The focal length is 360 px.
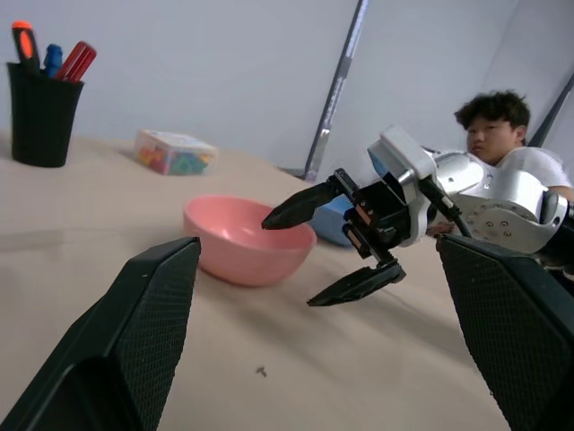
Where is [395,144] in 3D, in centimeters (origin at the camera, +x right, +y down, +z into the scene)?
(7.9, -5.4, 25.9)

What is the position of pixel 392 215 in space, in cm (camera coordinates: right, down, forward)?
(8.1, -0.2, 27.3)

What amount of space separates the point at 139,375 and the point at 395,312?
34.3 centimetres

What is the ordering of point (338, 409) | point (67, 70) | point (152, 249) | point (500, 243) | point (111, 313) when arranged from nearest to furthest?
1. point (111, 313)
2. point (152, 249)
3. point (338, 409)
4. point (500, 243)
5. point (67, 70)

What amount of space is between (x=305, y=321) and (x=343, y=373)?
6.1 centimetres

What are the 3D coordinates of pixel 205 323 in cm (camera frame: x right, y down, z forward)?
(-6.2, 8.1, 26.9)

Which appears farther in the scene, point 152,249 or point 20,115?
point 20,115

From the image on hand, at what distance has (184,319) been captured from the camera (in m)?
0.089

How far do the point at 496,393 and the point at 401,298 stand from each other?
0.345 metres

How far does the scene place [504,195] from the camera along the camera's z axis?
0.287m

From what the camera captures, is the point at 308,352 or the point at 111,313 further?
the point at 308,352

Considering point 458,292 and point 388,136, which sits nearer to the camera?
point 458,292

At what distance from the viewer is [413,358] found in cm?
29.8

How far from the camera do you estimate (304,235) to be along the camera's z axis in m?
0.362

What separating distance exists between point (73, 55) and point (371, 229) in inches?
16.88

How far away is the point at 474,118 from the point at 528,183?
0.902 m

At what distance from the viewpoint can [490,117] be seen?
103.9 cm

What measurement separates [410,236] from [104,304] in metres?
0.261

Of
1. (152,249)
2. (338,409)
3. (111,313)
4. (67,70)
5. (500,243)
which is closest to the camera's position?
(111,313)

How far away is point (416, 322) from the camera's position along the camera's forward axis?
36.0cm

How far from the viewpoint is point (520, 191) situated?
28.9 cm

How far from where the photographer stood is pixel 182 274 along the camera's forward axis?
87 mm

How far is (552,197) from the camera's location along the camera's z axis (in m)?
0.298
